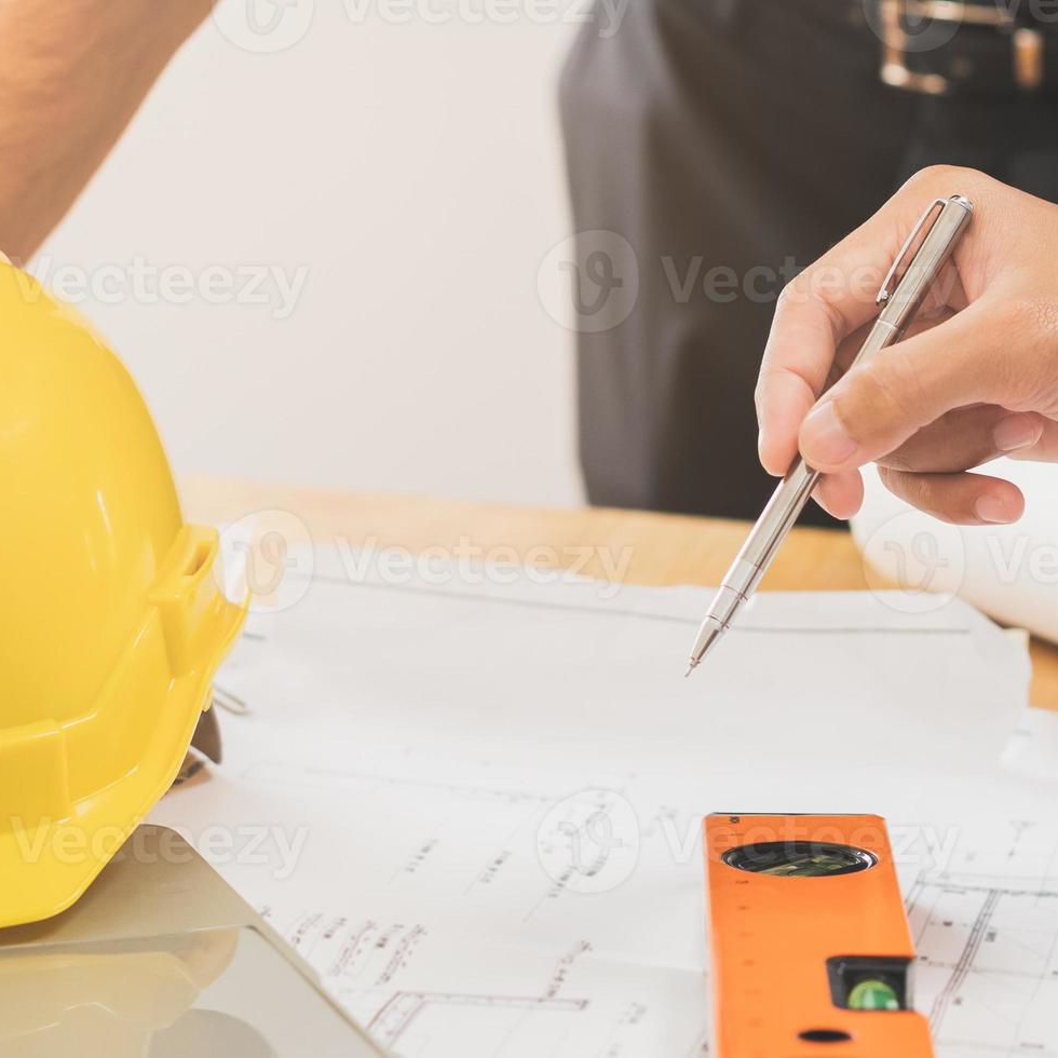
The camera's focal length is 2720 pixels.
Measured along its longest side, the silver pen seen at (799, 479) is about five inches.
